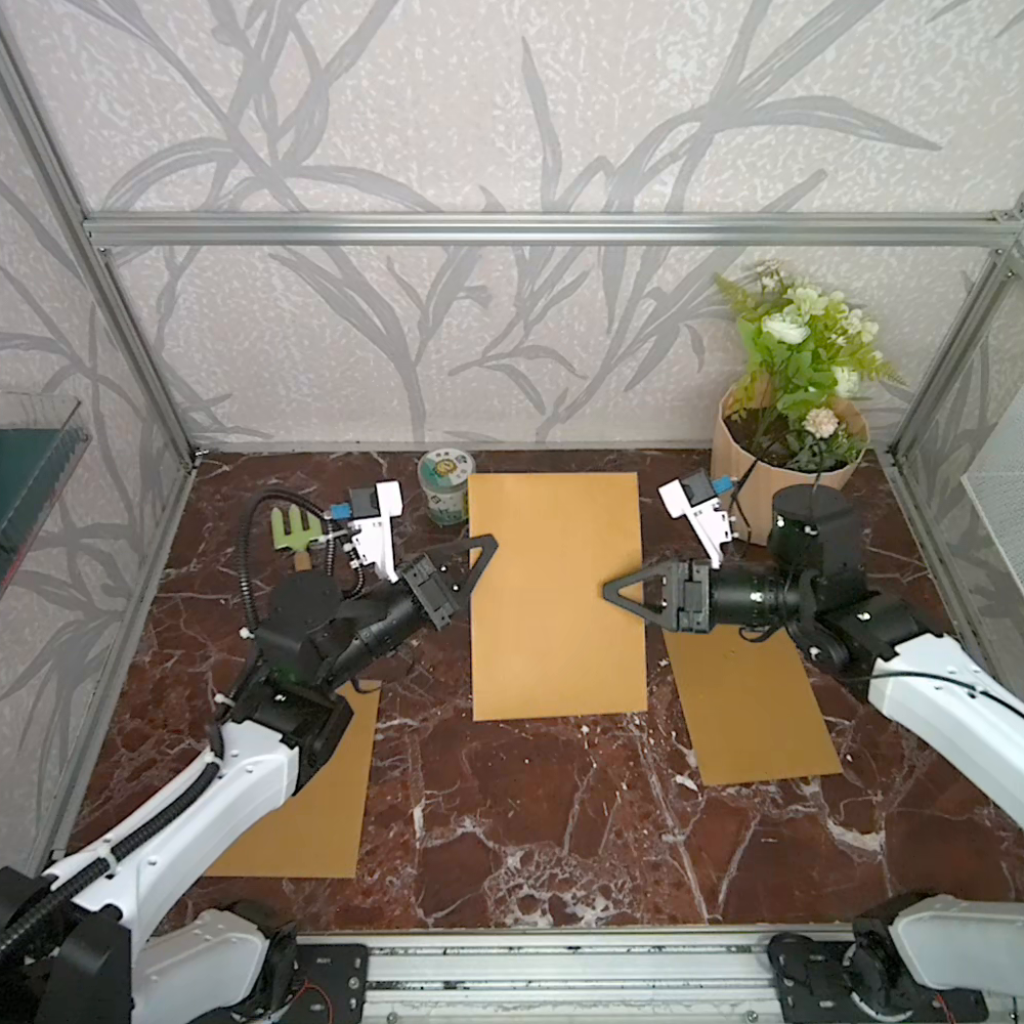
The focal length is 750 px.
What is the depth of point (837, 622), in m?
0.590
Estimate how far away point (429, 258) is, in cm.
101.5
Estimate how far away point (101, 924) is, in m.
0.415
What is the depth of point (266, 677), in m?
0.642
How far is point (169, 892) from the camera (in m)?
0.473
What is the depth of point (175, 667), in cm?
98.6
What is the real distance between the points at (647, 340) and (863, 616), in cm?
63.6
